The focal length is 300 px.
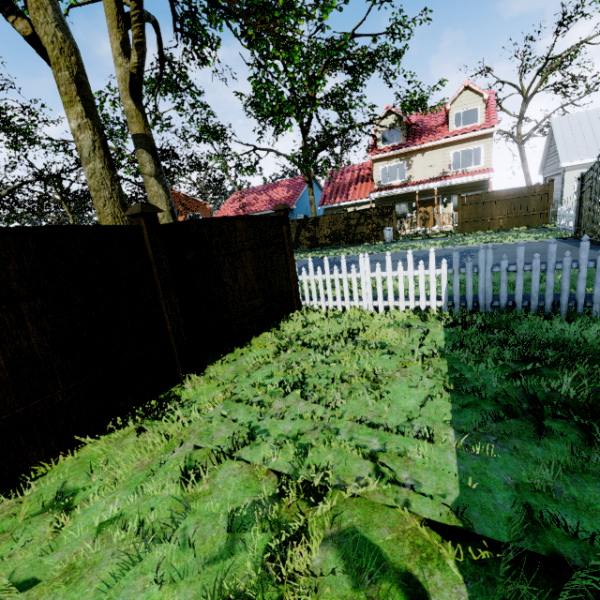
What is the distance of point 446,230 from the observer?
20812 millimetres

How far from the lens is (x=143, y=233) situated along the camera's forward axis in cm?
347

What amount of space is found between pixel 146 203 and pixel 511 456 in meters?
4.18

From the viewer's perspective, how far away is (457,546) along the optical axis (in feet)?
5.04

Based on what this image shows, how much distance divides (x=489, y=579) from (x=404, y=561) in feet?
1.29

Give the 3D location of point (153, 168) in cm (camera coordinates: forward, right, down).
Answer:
(1130, -552, -496)

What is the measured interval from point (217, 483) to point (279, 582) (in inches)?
34.0

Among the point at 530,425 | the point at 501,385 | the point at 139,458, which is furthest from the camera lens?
the point at 501,385

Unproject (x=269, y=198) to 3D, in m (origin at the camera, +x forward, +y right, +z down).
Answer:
(31.11, -3.16, -10.55)

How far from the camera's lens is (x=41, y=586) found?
1694 mm

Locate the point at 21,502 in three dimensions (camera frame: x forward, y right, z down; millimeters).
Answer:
(2291, -2130, 1550)

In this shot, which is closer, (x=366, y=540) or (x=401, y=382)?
(x=366, y=540)

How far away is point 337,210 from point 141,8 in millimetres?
19144

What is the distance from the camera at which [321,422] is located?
2768mm

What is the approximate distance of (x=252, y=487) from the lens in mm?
2164

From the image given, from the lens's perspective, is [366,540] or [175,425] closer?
[366,540]

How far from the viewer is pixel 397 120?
22094 millimetres

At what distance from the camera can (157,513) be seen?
2.02m

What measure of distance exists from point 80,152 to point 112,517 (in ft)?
16.8

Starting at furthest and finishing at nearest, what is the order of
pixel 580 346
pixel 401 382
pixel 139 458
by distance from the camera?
pixel 580 346, pixel 401 382, pixel 139 458

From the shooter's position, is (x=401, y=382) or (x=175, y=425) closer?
(x=175, y=425)

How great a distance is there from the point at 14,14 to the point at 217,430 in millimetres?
6435

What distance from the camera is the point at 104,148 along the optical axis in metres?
4.82
